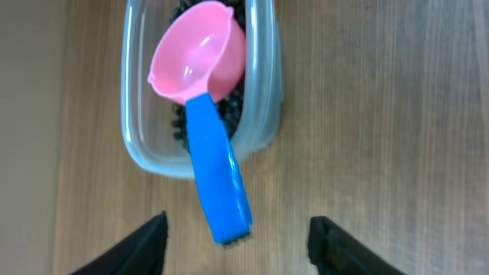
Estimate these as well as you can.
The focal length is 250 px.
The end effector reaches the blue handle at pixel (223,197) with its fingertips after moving 0.8 centimetres left, 0.4 centimetres up and 1.4 centimetres forward.
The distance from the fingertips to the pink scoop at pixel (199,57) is 13.3 centimetres.
